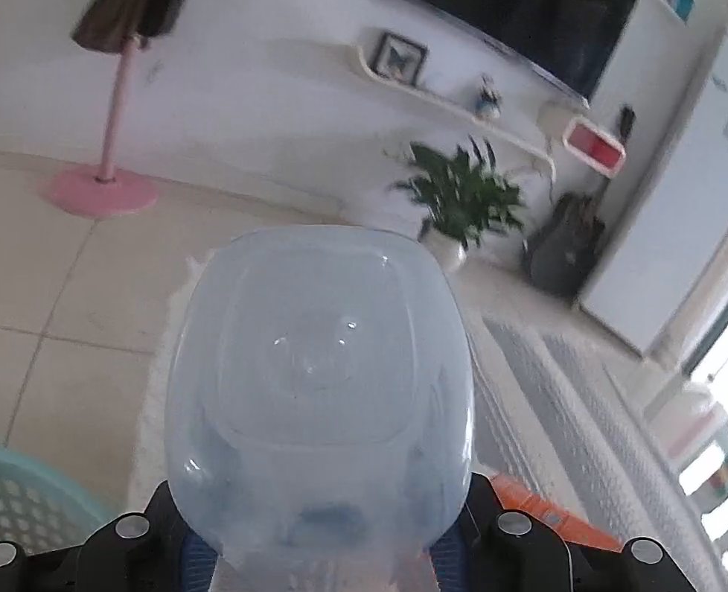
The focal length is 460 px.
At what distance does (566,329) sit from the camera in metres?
1.913

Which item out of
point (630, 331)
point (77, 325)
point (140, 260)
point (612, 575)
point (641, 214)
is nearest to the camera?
point (612, 575)

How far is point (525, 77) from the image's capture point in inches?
65.18

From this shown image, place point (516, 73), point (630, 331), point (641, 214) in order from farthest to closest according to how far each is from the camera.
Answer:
point (630, 331) → point (641, 214) → point (516, 73)

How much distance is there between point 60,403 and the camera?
2.160 ft

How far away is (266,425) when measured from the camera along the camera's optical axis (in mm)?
74

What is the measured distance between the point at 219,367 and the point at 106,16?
129.6cm

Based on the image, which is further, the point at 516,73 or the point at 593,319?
the point at 593,319

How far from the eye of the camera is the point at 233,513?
0.241ft

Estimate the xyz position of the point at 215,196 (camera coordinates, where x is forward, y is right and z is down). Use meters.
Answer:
(1.583, -0.533, -0.366)

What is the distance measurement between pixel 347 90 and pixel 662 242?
1.580 metres

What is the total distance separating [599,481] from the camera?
0.437 m

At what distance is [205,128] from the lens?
1488 millimetres

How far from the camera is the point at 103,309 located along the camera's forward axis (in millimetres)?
893

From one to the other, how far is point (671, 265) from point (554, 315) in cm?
66.9

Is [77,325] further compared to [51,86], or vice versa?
[51,86]

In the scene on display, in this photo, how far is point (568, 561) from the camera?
0.066 m

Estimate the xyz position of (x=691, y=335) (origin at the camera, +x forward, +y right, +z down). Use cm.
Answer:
(202.4, 179.2, 18.0)

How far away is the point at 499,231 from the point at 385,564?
1674 mm

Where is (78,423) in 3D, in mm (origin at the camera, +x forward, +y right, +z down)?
(647, -481, 211)

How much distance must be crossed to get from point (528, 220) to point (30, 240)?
198.2 cm

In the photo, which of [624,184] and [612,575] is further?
[624,184]

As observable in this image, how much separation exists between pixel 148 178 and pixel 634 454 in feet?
5.323
